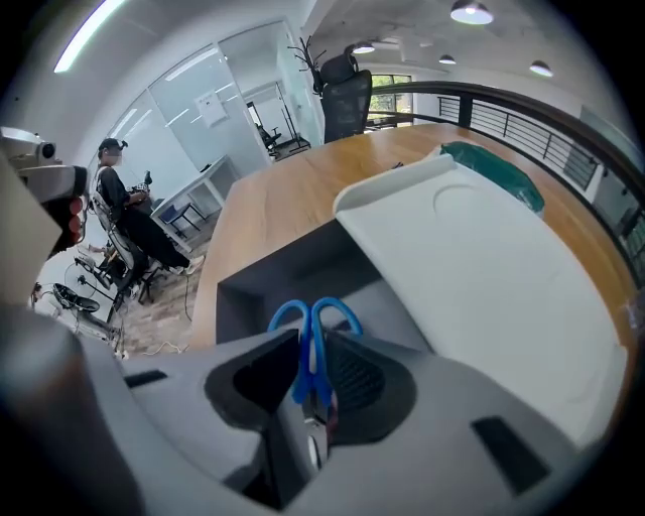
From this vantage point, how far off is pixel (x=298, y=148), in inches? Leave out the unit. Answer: 140.3
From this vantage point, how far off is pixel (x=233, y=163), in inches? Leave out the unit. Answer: 79.7
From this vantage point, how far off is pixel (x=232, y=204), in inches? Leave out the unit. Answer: 15.5
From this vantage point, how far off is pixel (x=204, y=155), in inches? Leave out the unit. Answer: 69.4
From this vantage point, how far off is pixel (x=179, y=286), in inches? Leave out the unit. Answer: 61.7
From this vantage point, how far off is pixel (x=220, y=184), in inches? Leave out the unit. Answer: 85.9
